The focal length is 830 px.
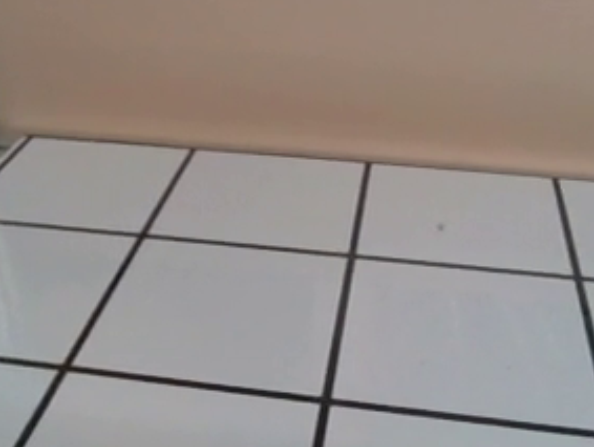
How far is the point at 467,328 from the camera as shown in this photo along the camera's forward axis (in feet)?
1.10

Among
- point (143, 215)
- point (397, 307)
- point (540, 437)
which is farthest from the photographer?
point (143, 215)

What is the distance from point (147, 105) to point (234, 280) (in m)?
0.18

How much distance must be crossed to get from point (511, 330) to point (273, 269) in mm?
105

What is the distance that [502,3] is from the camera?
0.45 meters

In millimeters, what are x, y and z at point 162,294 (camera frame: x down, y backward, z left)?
(31, -350, 57)

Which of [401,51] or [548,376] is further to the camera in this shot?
[401,51]

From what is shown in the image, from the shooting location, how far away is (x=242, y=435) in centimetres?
27.9

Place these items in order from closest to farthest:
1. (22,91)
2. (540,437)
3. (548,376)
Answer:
(540,437)
(548,376)
(22,91)

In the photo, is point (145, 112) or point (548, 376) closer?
point (548, 376)

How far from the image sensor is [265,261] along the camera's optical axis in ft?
1.23

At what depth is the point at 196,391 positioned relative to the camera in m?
0.30

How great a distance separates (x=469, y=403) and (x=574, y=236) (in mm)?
139

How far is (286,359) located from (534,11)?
0.811ft

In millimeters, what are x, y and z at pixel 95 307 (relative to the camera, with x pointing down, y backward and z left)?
(35, -341, 84)

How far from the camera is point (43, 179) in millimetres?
442

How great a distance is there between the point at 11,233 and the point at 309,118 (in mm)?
188

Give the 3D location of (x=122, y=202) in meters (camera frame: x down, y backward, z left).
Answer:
(-0.010, -0.420, 0.089)

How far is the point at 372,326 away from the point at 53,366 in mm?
126

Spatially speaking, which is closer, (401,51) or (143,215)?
(143,215)

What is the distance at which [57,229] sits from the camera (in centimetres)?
39.6

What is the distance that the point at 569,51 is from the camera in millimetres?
457

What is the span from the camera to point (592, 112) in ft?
1.54
